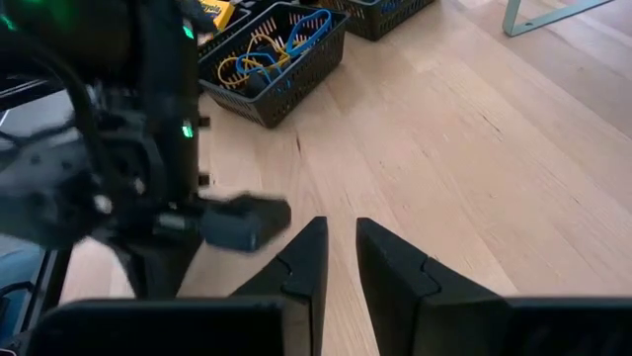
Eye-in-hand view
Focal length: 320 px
From where this photo was taken, how far away is pixel (193, 147)? A rough figure will do.
roughly 195 mm
From where this photo was taken, how far away is pixel (117, 295)? A rough figure will do.
roughly 255 mm
From where this photo was taken, how far away is pixel (104, 259)? A rough figure will do.
roughly 280 mm
From where this photo was taken, how far away is pixel (582, 282)? A rough figure will do.
roughly 192 mm
From where this photo was taken, how far away is pixel (364, 51)? A rough figure will do.
roughly 382 mm
From where this photo was taken, how far away is pixel (564, 257)? A rough figure will do.
roughly 202 mm
Give me the range from the camera to pixel (355, 104). A rough figure will do.
roughly 330 mm
Estimate the real-world distance between pixel (582, 282) and pixel (355, 104). A rough figure will do.
roughly 229 mm
